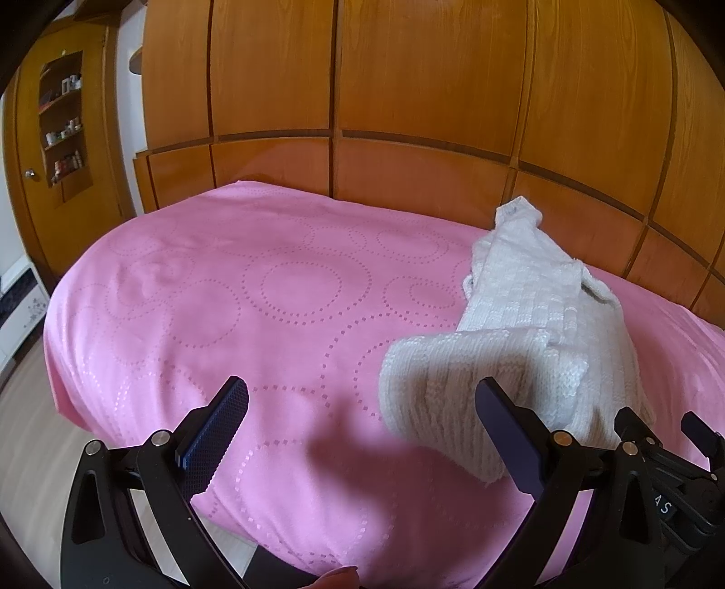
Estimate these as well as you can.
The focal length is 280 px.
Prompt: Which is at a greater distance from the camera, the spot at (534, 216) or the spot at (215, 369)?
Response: the spot at (534, 216)

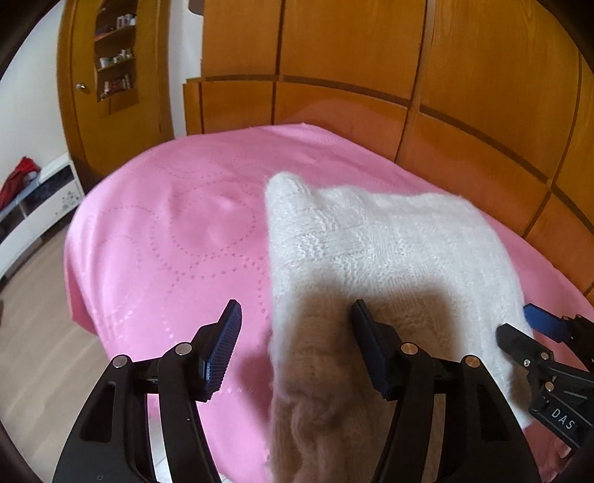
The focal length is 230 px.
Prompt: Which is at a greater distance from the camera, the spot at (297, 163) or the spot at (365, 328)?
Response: the spot at (297, 163)

